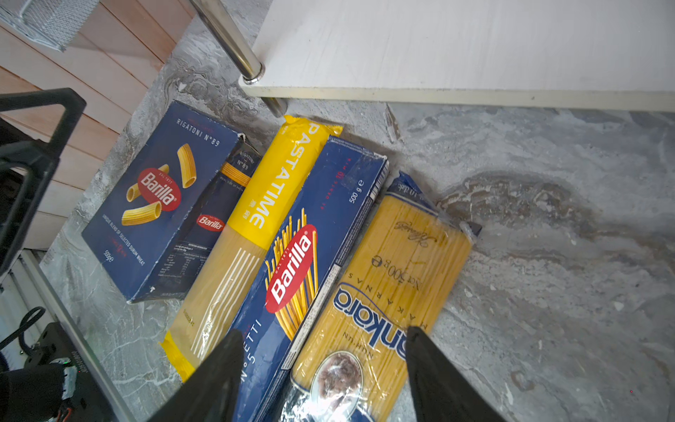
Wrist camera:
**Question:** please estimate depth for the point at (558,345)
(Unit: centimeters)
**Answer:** 17.4

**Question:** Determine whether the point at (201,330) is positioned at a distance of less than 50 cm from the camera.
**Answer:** yep

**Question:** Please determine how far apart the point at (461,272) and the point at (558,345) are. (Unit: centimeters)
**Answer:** 7.5

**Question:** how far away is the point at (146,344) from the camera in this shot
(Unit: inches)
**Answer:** 11.8

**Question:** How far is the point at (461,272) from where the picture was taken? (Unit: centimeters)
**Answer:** 20.9

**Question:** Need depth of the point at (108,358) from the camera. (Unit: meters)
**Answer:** 0.315

